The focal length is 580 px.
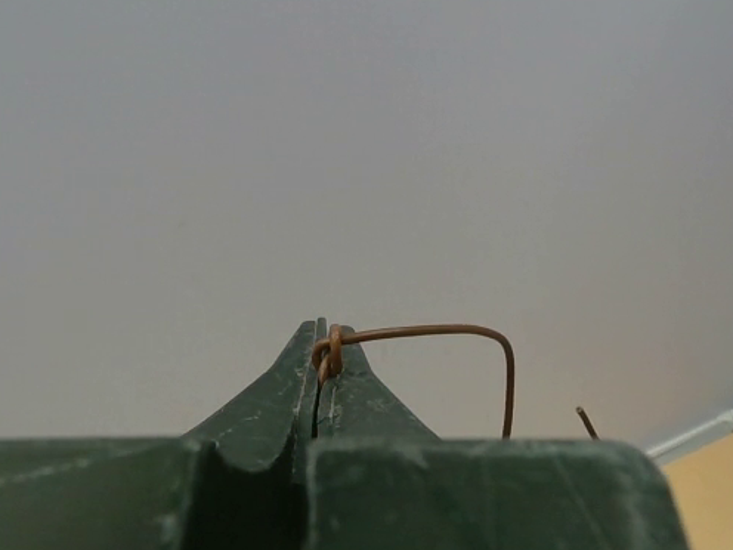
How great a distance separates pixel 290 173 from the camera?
46.9 centimetres

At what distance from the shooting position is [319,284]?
52.1 centimetres

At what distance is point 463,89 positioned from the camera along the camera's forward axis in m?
0.494

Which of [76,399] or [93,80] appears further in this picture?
[76,399]

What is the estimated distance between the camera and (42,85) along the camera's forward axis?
14.94 inches

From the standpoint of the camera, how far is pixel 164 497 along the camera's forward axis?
0.033 m

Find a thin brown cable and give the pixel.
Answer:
(451, 328)

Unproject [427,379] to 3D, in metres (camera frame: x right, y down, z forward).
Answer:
(0.065, 0.111, 0.618)

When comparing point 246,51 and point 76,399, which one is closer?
point 246,51

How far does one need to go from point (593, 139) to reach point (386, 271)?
0.241 m

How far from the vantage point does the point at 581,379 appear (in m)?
0.708

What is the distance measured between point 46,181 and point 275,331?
8.79 inches

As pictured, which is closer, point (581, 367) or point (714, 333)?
point (581, 367)

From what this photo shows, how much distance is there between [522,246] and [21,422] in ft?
1.588

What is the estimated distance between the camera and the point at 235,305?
49.9 centimetres

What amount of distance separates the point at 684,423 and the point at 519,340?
36.6 centimetres

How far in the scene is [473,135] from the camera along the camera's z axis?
516 millimetres

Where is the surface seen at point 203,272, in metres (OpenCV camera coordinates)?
(-0.136, -0.002, 0.476)
